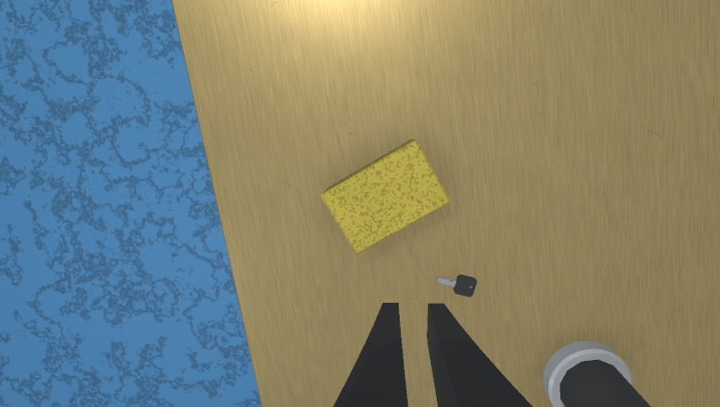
Relative to the camera, the key at 461,285 sits at a depth of 45.5 cm.
Relative to the camera, point 558,327 sits at a depth of 46.2 cm.
Relative to the camera, the sponge at 385,196 sits at a depth of 40.9 cm.
Relative to the camera, point 713,331 sits at a depth of 45.3 cm.
Relative to the camera, point 3,104 sits at a depth of 133.5 cm.
